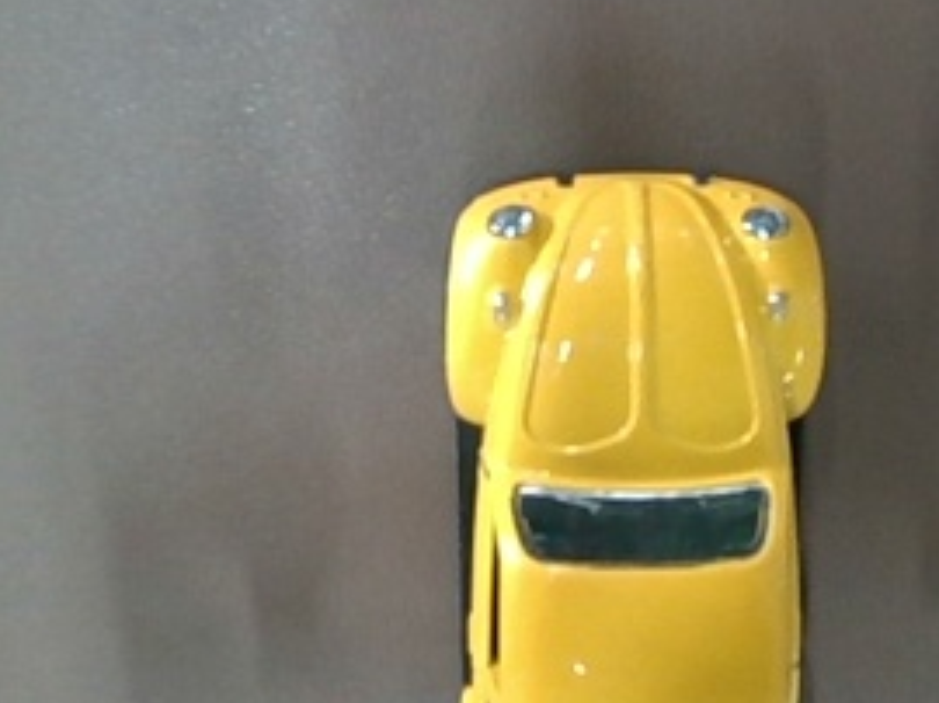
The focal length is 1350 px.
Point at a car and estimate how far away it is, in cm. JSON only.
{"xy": [634, 555], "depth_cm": 15.3}
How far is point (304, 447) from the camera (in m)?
0.181
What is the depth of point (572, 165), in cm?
17.8
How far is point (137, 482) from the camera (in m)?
0.181
